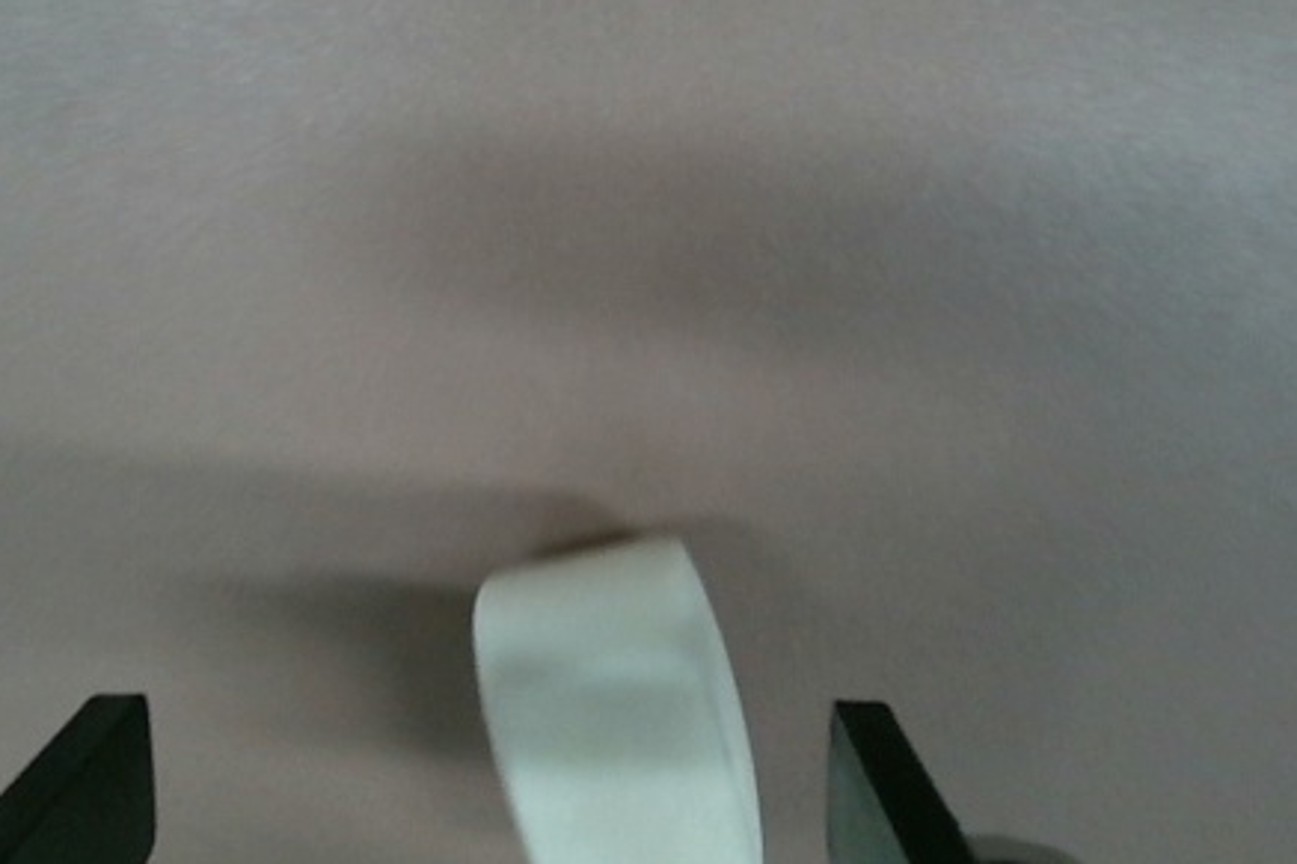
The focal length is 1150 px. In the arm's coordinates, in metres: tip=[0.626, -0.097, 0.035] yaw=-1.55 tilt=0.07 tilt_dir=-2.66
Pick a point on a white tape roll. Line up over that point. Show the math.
White tape roll: pixel (621, 752)
Where the gripper would land: (490, 744)
Error right in the picture: about 0.020 m
Error up in the picture: about -0.001 m
Picture right, in the arm's axes = (cos(yaw), sin(yaw)) = (cos(-1.55), sin(-1.55)) = (0.021, -1.000)
Picture up, in the arm's axes = (-sin(yaw), cos(yaw)) = (1.000, 0.021)
Move = error right * picture right + error up * picture up = 0.020 * (0.021, -1.000) + (-0.001) * (1.000, 0.021) = (-0.001, -0.020) m
Goal = tip + move = (0.626, -0.097) + (-0.001, -0.020) = (0.625, -0.117) m
Length of the move = sqrt((-0.001)^2 + (-0.020)^2) = 0.02002 m
Lined up to begin with (within 0.02 m)? 0.02002 >= 0.02, so no
